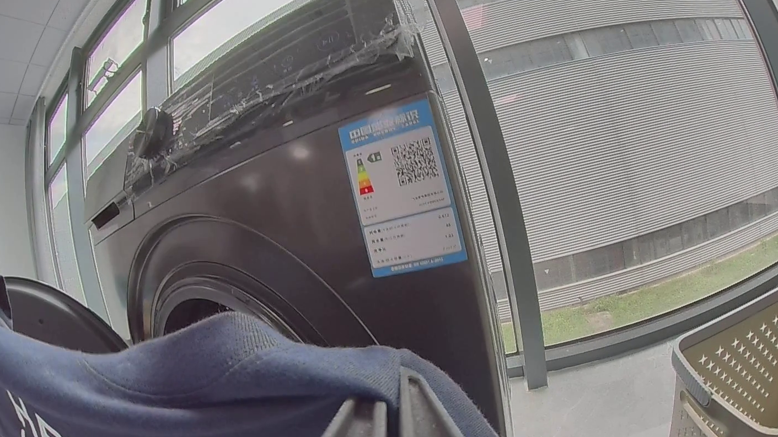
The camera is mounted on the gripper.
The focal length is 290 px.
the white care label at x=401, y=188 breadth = 2.6 inches
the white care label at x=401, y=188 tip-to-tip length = 4.4 inches
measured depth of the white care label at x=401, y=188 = 7.5 inches
